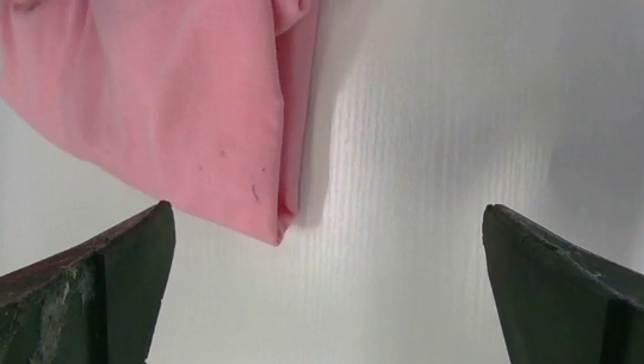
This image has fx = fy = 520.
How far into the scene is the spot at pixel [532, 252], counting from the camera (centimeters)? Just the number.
11.2
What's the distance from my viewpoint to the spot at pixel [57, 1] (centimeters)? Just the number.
29.3
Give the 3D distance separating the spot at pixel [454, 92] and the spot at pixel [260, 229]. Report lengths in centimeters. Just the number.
10.8
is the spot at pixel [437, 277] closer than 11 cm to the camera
no
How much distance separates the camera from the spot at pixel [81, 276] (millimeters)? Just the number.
97
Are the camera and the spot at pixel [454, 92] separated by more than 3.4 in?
yes
